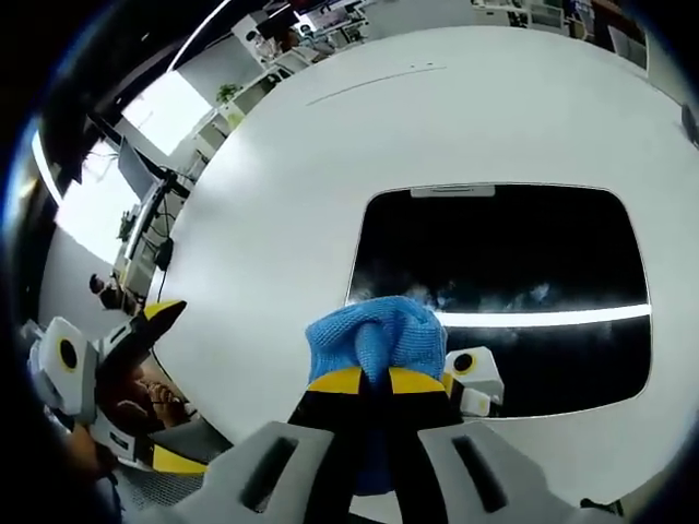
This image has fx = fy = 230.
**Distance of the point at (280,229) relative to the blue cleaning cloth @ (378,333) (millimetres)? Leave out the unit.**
178

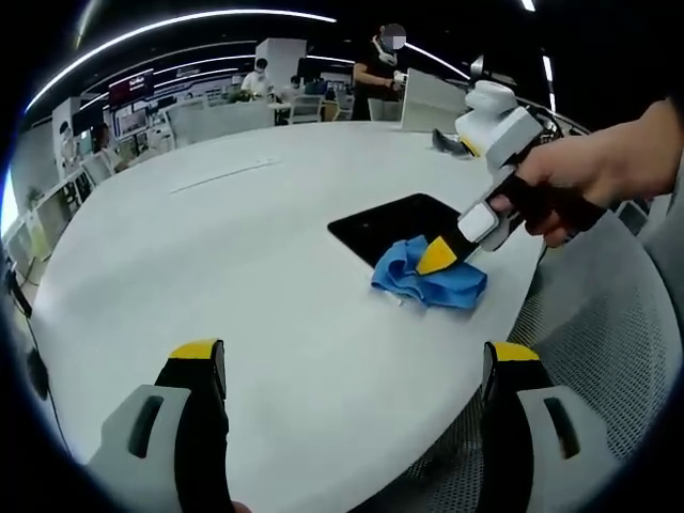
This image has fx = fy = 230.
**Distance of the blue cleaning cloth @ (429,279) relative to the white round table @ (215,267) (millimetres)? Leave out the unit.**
248

